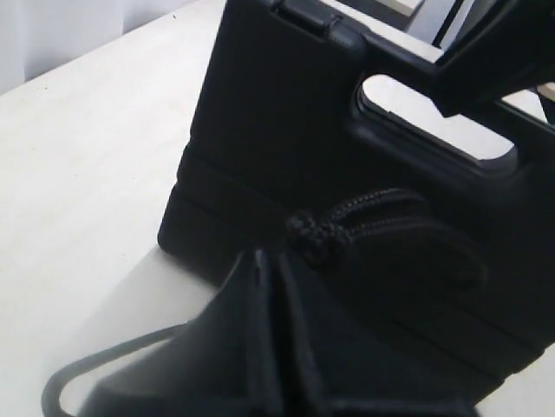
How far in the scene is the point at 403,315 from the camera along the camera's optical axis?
28.8 cm

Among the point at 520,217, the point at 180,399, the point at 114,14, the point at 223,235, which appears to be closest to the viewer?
the point at 180,399

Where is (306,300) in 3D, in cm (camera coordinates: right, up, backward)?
(0.6, -2.3, -8.8)

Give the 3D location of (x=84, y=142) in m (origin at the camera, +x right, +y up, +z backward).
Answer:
(-0.200, 0.049, -0.449)

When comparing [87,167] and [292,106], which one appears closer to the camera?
[292,106]

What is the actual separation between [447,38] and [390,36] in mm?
282

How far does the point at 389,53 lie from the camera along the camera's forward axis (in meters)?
0.227

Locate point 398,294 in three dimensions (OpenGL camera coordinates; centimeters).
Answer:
(7.9, -6.8, -27.8)

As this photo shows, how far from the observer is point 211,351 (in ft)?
0.220

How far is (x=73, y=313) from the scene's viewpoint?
316 millimetres

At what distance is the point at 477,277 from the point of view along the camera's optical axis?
0.254 metres

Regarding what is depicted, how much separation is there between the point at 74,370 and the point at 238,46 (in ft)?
0.773

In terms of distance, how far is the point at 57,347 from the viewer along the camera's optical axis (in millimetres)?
296

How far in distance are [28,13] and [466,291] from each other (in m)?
0.478

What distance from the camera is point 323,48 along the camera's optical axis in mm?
220

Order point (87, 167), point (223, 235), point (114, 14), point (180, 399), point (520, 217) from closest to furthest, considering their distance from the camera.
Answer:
point (180, 399) → point (520, 217) → point (223, 235) → point (87, 167) → point (114, 14)

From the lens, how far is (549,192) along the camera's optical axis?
21.9 centimetres

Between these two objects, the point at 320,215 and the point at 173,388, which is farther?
the point at 320,215

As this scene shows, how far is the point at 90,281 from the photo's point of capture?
13.29 inches

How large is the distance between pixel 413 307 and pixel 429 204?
80mm

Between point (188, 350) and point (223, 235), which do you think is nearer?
point (188, 350)

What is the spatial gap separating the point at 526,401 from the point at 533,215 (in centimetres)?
23.5

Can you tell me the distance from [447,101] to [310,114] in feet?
0.236
